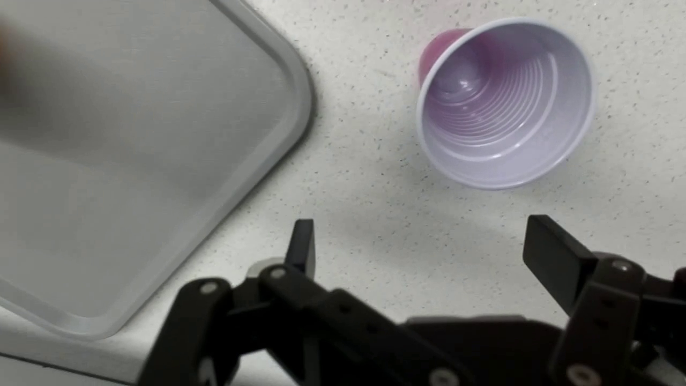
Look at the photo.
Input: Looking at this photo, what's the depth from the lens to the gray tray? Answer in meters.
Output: I'd say 0.335 m.
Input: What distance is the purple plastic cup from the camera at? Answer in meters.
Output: The depth is 0.287 m.
